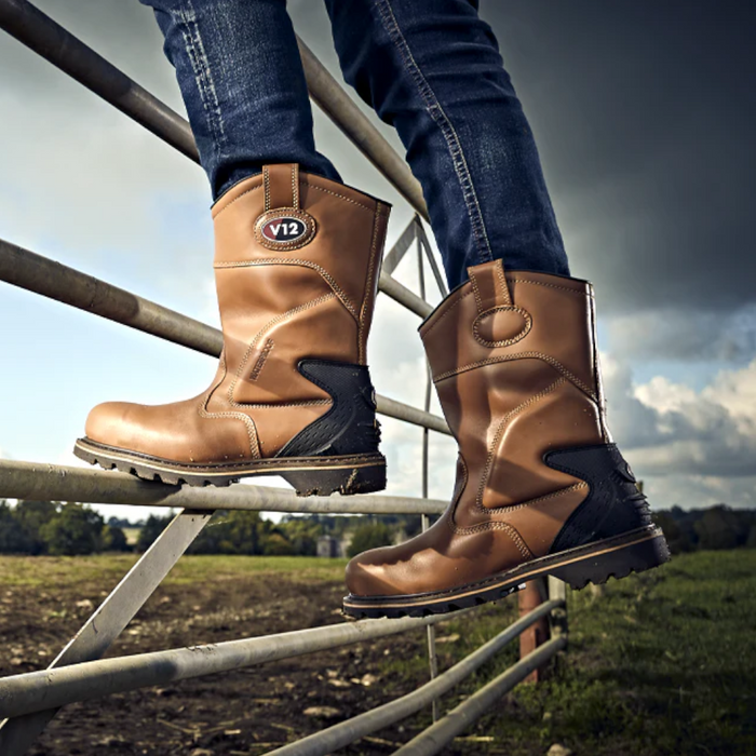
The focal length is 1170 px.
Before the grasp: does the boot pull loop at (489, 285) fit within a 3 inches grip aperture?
Yep.
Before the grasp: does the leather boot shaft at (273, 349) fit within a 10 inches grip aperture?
Yep.
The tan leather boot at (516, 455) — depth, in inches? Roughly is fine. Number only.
44
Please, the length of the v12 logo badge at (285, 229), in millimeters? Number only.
54
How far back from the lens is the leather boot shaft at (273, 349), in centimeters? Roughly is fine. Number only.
107
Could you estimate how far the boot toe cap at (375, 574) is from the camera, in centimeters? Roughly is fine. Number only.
113
